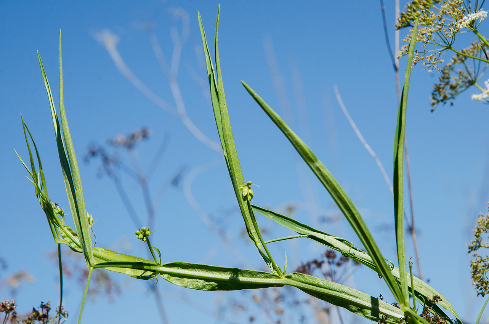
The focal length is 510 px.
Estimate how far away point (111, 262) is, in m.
0.185
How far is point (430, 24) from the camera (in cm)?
25.2
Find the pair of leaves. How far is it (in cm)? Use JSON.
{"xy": [70, 166], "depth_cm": 18.8}
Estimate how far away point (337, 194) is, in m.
0.165
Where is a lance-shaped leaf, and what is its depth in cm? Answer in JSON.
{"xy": [401, 174], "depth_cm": 16.7}
